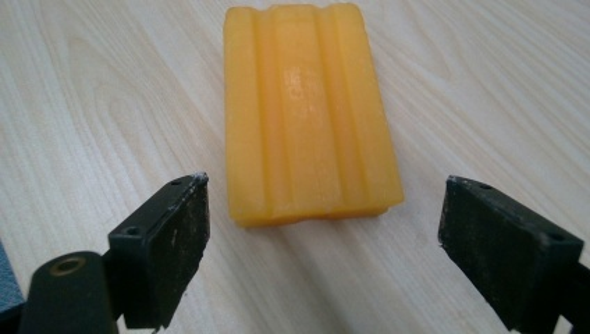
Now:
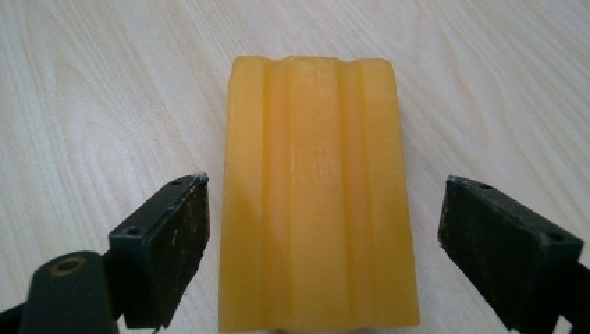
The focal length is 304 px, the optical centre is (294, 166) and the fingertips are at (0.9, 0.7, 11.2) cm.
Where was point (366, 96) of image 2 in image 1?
[342, 41]
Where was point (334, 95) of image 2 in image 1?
[315, 42]
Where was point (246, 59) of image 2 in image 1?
[236, 10]
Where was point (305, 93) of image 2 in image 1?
[290, 42]
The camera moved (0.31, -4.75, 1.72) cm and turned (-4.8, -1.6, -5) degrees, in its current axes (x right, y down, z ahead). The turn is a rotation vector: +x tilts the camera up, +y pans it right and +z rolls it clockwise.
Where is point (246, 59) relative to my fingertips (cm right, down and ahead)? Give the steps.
Same point in image 1: (236, 10)
Lens distortion: small
Without the rotation = (236, 10) rotated by (4.8, 1.6, 5) degrees = (258, -27)
Disparity in y = -27 - 59 = -86 px
Pixels from centre = -27 - 166 = -193 px
Depth = (focal length * move down - pixels from centre * move ahead) / disparity = (304 * (-4.75) - (-193) * 1.72) / (-86) = (-1444 - (-331.96)) / (-86) = -1112.04 / (-86) = 12.9 cm
Right of the camera = (x - centre x) * depth / focal length = (246 - 294) * 12.9 / 304 = -2.0 cm
Down from the camera = (y - centre y) * depth / focal length = (59 - 166) * 12.9 / 304 = -4.5 cm
Offset = (right, down, depth) - fingertips = (-2.0, -4.5, 12.9) - (0.9, 0.7, 11.2) = (-2.9, -5.2, 1.7) cm
Is that point where the fingertips would close? no
